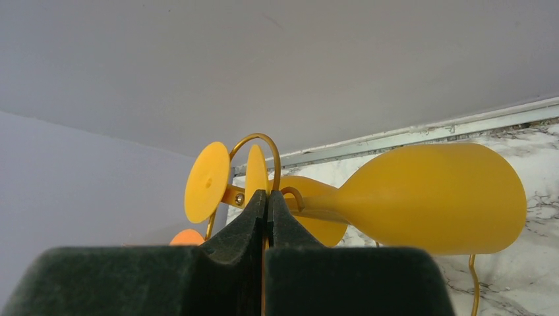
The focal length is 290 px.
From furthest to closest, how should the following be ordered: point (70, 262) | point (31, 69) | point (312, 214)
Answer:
point (31, 69), point (312, 214), point (70, 262)

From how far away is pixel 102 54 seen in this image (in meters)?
0.360

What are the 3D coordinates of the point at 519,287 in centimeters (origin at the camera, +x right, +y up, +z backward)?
(27.9, -15.0, -33.1)

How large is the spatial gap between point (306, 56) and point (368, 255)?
32.3cm

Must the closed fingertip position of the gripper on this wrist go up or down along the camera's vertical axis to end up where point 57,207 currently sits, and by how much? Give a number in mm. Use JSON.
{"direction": "down", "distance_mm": 95}

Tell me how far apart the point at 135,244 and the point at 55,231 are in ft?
0.586

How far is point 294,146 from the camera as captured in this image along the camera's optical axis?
2.236 ft

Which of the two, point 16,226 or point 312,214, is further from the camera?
point 16,226

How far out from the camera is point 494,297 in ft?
1.135

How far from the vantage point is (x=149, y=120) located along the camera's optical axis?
0.589 meters

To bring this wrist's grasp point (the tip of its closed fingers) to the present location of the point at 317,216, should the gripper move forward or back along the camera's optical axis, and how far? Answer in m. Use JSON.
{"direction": "forward", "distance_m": 0.046}

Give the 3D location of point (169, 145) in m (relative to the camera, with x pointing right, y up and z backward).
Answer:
(-0.307, 0.038, -0.783)

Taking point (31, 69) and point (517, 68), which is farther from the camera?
point (31, 69)

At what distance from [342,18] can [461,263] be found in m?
0.349

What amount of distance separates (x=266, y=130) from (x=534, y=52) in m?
0.419

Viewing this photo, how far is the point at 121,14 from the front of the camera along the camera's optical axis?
0.934 ft

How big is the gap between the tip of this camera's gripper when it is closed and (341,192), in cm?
5.8

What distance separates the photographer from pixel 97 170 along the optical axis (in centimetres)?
72.5

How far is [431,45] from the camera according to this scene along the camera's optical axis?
29.1cm

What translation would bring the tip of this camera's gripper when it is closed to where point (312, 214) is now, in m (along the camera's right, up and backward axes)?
(0.026, -0.019, -0.046)

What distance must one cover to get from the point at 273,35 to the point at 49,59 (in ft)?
1.051

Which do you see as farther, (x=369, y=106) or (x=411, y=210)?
(x=369, y=106)

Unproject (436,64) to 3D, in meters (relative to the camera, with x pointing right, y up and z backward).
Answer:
(0.176, 0.108, -0.321)

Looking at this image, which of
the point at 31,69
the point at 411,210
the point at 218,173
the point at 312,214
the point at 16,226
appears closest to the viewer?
the point at 411,210

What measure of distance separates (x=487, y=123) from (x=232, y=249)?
17.84 inches

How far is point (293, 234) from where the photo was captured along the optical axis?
0.088 meters

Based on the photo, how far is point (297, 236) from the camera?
0.284 ft
